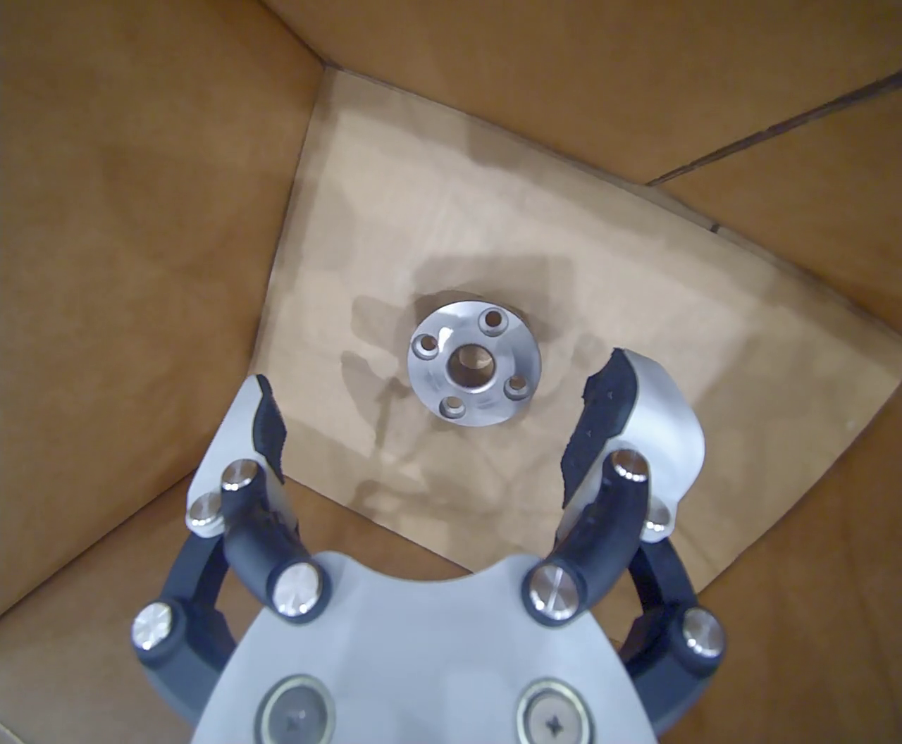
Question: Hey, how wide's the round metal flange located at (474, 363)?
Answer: Around 2.2 inches.

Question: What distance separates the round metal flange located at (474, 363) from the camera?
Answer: Around 6.1 inches.

